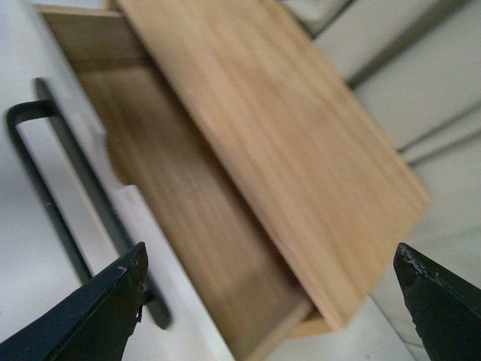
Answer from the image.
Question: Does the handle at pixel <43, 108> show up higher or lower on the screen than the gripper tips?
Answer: higher

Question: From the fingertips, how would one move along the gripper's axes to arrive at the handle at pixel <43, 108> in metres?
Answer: 0.149 to the left, 0.010 up, 0.133 forward

